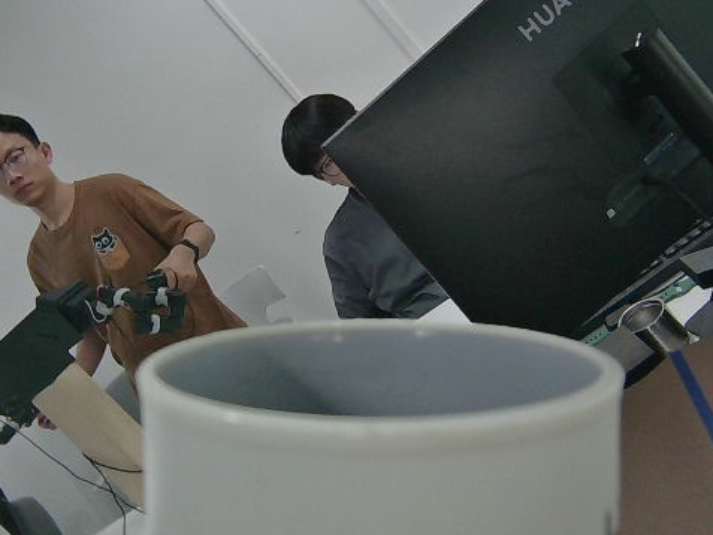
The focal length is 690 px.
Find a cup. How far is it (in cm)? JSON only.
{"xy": [378, 462], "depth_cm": 8.9}
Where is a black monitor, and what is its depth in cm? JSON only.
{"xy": [550, 148], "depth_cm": 67.7}
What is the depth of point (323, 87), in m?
2.522
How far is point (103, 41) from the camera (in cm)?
260.7
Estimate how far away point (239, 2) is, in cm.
246.6
